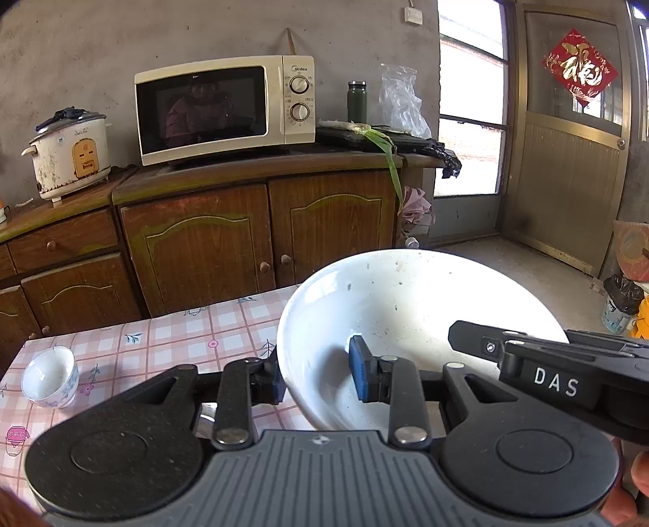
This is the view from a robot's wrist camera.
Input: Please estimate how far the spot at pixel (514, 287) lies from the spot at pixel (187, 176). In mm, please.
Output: around 670 mm
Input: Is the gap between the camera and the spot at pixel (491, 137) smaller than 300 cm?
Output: yes
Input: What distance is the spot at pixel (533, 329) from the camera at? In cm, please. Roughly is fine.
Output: around 14 cm
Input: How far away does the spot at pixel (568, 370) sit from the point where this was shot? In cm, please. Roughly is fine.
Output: around 7 cm
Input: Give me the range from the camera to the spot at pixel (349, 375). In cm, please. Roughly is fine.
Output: around 16 cm
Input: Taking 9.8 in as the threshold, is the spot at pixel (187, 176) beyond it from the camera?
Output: yes
